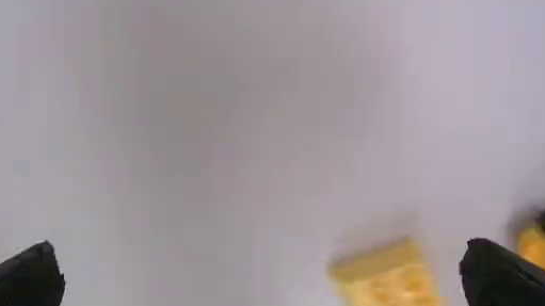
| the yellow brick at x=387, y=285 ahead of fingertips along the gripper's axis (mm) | 71 |
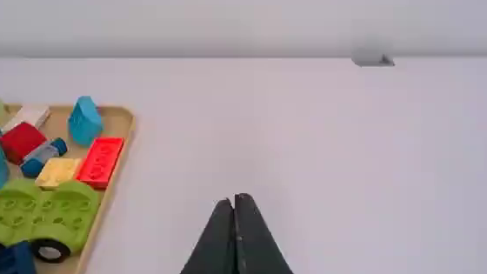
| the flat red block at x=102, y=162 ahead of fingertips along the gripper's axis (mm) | 206 |
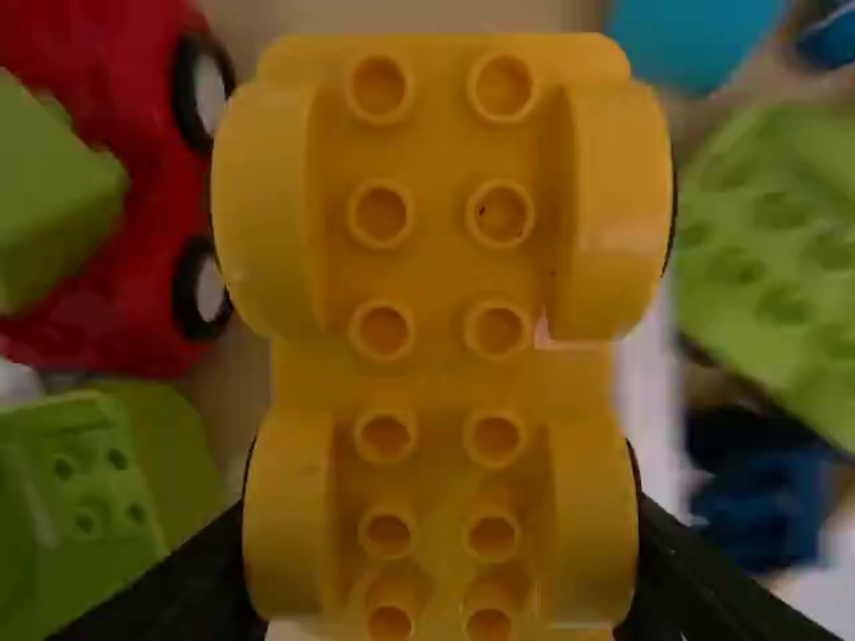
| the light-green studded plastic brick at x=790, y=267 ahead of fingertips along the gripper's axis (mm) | 39 |
